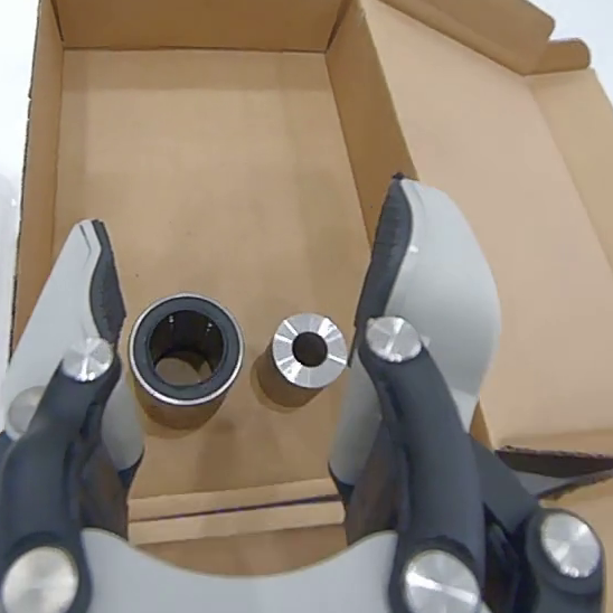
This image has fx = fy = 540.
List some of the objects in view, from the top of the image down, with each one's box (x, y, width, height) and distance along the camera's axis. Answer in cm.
1. silver metal cylinder: [129, 293, 115, 137], 28.7 cm
2. silver metal cylinder: [257, 312, 91, 95], 27.9 cm

